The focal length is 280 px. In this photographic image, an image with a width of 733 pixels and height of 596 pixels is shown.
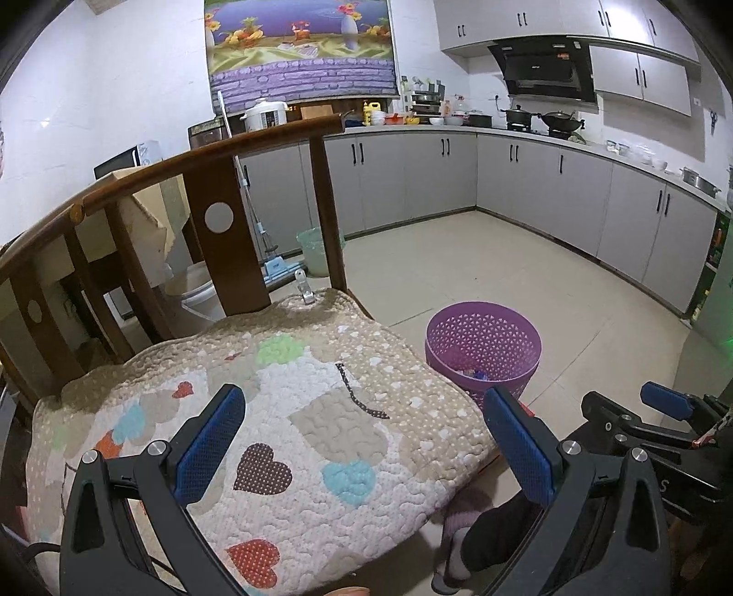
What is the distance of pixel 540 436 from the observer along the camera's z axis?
68 mm

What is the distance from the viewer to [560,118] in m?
1.341

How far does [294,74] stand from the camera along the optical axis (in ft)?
5.100

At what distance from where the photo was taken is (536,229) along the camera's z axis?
1.865 meters

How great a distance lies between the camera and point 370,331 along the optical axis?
1.495ft

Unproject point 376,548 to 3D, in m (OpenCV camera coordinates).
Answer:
(0.012, 0.253, 0.215)

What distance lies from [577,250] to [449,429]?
2.045m

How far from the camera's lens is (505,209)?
2.044m

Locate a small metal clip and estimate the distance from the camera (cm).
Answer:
[304,291], 57.4 cm

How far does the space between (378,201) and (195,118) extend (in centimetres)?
149.7

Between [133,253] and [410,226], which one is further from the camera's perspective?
[410,226]

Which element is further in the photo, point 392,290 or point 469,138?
point 469,138

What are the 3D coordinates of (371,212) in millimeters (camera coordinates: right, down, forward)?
(48, -655, 1899)

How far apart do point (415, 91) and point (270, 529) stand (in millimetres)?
2870

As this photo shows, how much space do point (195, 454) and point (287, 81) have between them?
2.352 metres

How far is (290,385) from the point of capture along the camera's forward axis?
385 millimetres

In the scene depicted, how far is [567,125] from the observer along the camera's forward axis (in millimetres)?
1360

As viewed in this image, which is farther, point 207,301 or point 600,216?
point 600,216
